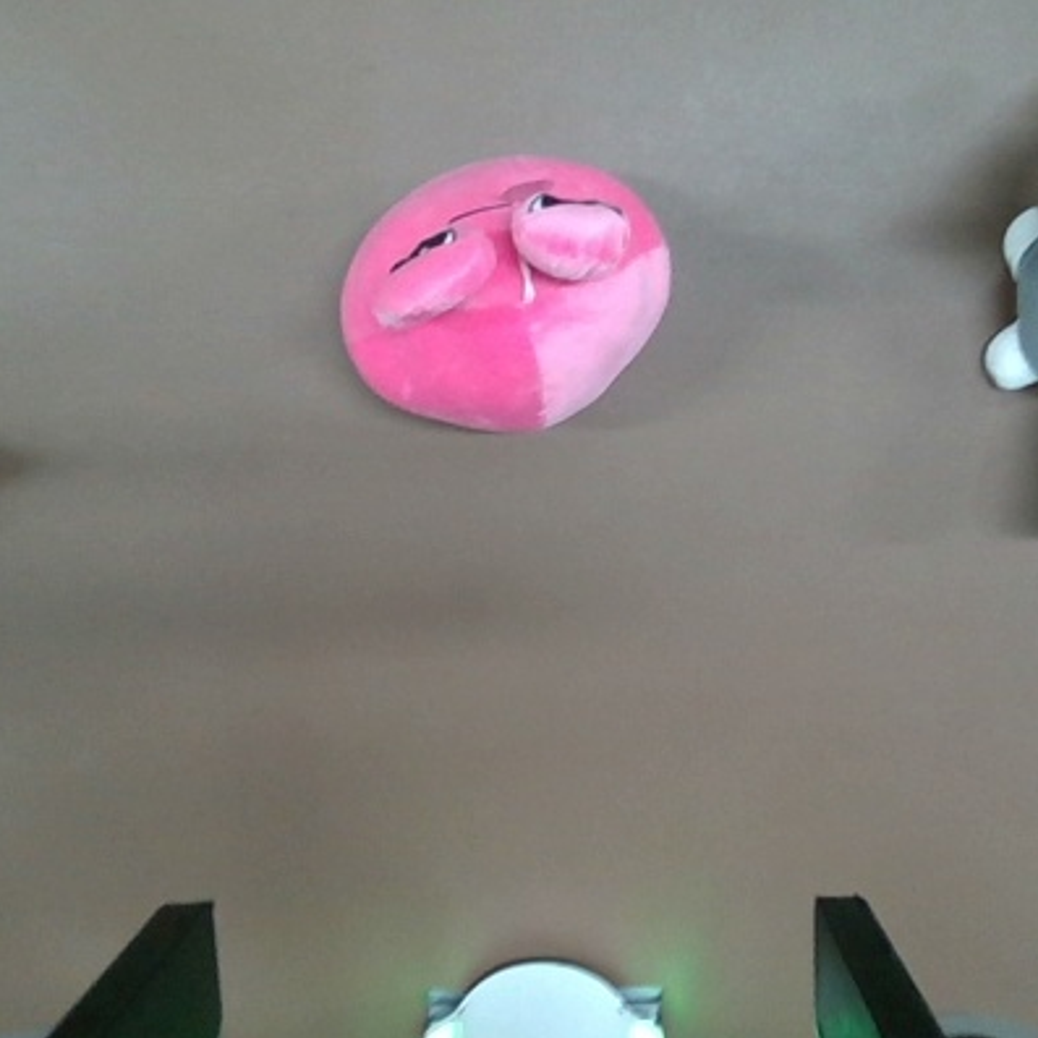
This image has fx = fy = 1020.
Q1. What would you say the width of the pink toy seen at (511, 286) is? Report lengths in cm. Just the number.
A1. 18.0

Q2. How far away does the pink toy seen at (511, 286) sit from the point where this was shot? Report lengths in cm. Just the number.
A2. 49.6

